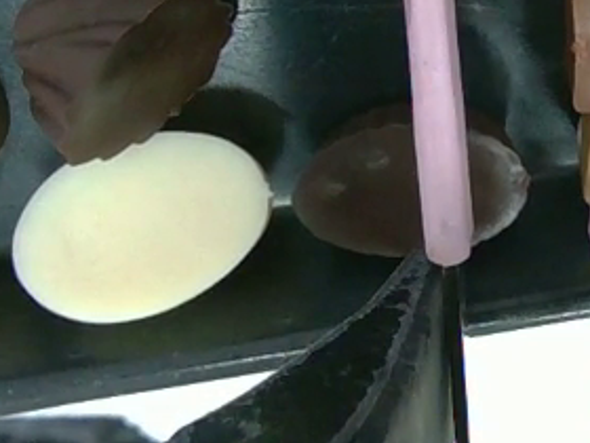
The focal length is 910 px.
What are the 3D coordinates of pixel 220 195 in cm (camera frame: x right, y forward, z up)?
(-1.1, 15.1, 0.4)

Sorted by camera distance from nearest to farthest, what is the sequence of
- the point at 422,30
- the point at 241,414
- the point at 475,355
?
the point at 241,414 < the point at 422,30 < the point at 475,355

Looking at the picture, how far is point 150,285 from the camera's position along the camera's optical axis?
154 millimetres

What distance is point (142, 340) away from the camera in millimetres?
161

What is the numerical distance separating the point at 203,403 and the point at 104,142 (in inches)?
2.93

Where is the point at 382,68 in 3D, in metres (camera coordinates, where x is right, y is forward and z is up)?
(0.014, 0.149, 0.025)

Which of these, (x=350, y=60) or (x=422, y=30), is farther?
(x=350, y=60)

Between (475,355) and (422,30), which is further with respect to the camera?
(475,355)

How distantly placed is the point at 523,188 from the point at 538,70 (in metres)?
0.020

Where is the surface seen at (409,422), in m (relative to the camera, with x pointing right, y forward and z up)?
(0.010, 0.083, -0.018)

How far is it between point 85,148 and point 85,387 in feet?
0.144

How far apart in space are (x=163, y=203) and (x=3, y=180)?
3.0cm

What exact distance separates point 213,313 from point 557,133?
0.065 meters

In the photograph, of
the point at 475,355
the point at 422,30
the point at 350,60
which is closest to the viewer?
the point at 422,30

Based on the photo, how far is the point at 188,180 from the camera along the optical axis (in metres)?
0.150

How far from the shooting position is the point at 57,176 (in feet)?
0.501

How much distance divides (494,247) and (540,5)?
4.2 centimetres

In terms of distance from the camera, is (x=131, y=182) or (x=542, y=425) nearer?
(x=131, y=182)

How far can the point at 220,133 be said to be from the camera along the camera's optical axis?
157 millimetres

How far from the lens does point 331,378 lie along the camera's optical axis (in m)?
0.090

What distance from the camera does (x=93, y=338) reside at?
6.43 inches

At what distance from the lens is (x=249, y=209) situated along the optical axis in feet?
0.497

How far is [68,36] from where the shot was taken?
0.128m
